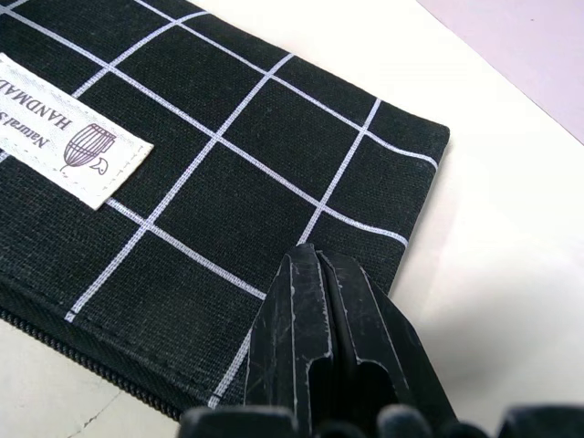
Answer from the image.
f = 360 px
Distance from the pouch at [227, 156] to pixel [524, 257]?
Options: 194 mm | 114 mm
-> 114 mm
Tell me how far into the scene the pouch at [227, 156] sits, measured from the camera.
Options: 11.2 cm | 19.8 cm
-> 11.2 cm
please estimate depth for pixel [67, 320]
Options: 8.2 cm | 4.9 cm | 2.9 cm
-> 8.2 cm
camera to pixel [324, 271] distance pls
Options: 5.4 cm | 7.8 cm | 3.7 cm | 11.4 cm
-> 7.8 cm
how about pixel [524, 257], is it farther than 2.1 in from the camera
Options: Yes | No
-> Yes
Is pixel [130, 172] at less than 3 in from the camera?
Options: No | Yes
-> No
